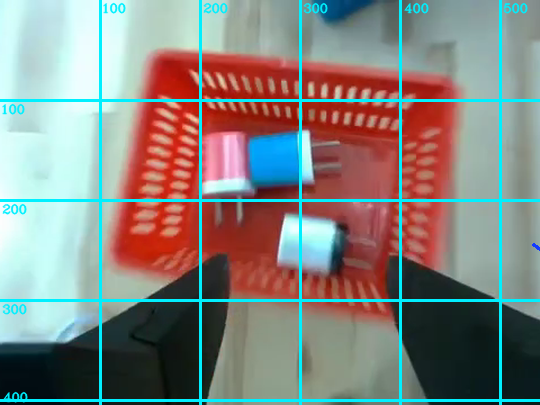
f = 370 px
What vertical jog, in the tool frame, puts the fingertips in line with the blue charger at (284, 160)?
Looks like 1.1 cm up.

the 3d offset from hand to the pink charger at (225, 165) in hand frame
3.8 cm to the left, 0.7 cm up and 10.1 cm forward from the fingertips.

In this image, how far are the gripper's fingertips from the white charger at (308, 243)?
8.2 cm away.

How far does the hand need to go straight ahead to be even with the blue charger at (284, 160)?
Roughly 9.8 cm.

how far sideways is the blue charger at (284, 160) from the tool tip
Should be 0.6 cm to the left.

